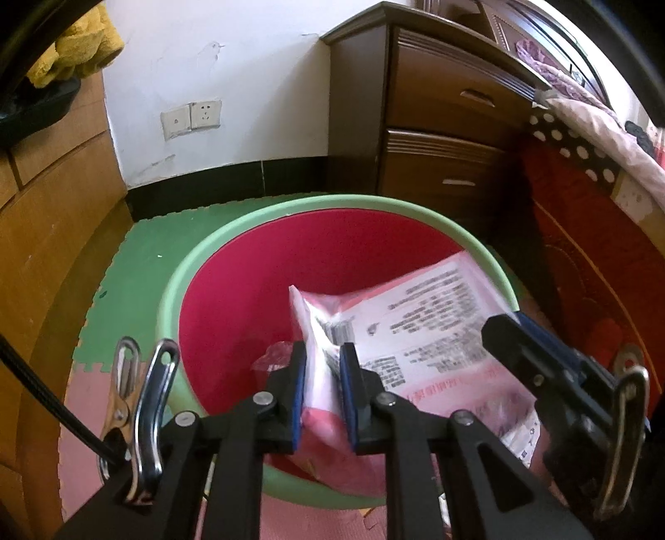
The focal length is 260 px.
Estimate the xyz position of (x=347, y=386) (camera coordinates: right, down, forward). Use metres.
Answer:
(0.009, 0.037, 0.086)

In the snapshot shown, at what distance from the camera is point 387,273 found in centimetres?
26.4

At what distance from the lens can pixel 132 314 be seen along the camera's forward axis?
0.434 meters

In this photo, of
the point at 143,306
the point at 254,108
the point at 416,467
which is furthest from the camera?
the point at 254,108

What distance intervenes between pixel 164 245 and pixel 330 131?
567 millimetres

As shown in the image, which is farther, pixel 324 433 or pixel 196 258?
pixel 196 258

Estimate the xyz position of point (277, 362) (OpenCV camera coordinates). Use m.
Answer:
(-0.052, 0.093, 0.290)

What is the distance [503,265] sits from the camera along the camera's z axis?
57.8 centimetres

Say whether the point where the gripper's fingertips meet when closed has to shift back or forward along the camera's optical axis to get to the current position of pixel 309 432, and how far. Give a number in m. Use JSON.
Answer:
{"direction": "back", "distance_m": 0.052}

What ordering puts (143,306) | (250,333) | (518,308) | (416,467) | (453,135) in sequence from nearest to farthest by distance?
(416,467) → (518,308) → (250,333) → (453,135) → (143,306)

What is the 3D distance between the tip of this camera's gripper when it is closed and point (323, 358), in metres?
0.023

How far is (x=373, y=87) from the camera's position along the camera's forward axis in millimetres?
336

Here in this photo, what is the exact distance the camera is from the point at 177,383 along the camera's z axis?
0.097m

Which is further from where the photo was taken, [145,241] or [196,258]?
[145,241]

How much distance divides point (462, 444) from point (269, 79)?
2.566 feet

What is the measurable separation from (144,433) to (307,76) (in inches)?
30.85

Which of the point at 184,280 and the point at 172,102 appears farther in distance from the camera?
the point at 172,102

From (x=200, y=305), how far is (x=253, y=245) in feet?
0.250

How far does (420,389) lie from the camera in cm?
11.6

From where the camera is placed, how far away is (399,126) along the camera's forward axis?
357mm

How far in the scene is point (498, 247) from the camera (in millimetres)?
604

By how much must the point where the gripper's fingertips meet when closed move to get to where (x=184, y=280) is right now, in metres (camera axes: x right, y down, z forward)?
(-0.089, -0.037, 0.020)

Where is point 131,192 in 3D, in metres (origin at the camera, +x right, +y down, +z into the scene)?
(-0.619, -0.301, 0.624)

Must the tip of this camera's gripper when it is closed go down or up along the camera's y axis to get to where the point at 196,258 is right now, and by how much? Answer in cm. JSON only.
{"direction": "up", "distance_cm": 5.3}

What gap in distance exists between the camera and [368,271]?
10.70 inches

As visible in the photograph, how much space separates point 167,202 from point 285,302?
0.683 m

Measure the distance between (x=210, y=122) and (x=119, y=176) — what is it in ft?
1.091
